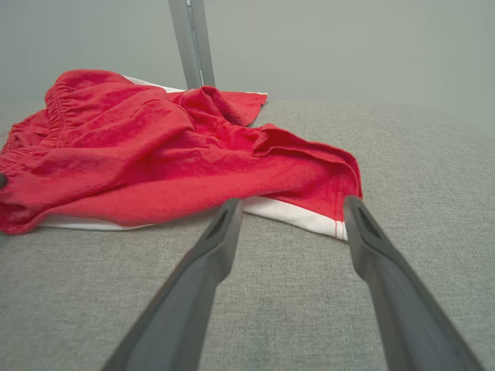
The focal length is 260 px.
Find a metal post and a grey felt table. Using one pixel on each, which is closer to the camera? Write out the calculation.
Metal post: pixel (192, 40), depth ≈ 60.0 cm
Grey felt table: pixel (443, 206), depth ≈ 21.9 cm
Compare the depths: 21.9 < 60.0
Closer: grey felt table
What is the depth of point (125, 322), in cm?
13.9
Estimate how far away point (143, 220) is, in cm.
17.7
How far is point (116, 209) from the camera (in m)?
0.18
